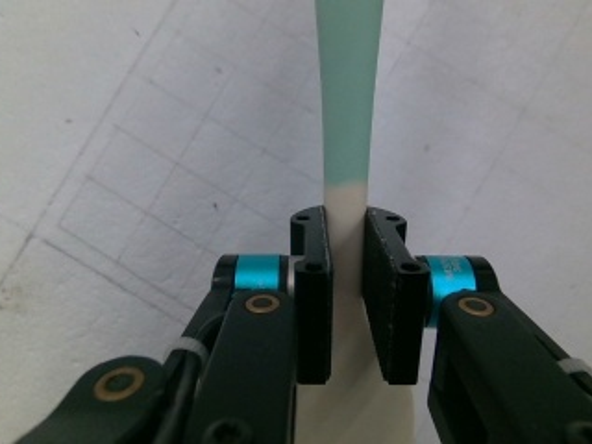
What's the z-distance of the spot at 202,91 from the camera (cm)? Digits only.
14.0
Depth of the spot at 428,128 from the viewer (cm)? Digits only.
13.9
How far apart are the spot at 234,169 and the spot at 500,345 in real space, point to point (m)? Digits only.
0.102
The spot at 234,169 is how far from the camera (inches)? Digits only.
5.5
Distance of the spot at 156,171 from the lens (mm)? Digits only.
140
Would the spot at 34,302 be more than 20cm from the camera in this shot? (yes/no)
No
